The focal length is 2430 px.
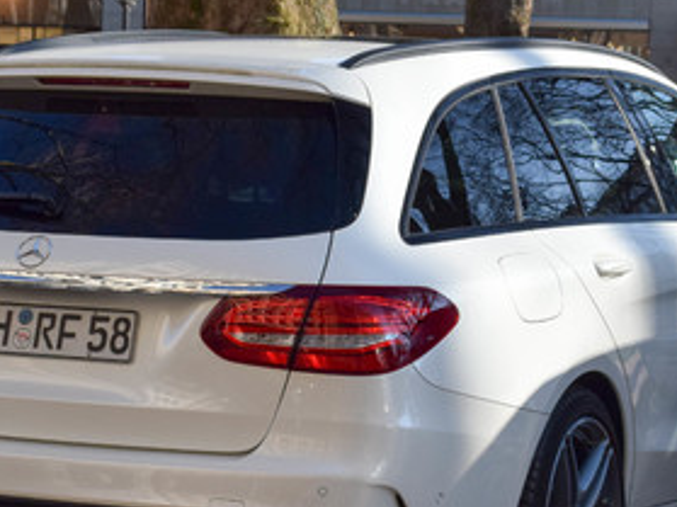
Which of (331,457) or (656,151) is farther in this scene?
(656,151)

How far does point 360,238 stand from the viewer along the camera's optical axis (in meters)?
5.33

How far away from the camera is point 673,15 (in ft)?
184

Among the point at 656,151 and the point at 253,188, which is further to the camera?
the point at 656,151

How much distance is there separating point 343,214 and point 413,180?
271 millimetres

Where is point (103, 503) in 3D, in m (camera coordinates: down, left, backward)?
(0.55, 0.51, -5.29)

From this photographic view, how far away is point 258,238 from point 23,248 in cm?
54

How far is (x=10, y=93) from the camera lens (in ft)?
19.1

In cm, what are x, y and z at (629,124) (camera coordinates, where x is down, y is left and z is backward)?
(-36, -83, -692)

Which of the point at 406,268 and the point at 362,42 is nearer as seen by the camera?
the point at 406,268

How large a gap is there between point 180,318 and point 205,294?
0.08 m

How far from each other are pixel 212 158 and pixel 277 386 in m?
0.58

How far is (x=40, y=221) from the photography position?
18.1 feet

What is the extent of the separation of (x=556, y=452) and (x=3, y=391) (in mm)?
1325

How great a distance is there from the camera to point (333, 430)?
5200 millimetres

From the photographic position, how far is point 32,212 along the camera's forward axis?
218 inches

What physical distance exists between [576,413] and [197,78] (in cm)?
124

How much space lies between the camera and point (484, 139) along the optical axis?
604cm

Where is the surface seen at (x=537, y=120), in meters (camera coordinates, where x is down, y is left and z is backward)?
(-0.35, -0.52, -6.36)

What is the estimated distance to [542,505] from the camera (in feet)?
18.6

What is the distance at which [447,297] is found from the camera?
5.39 m
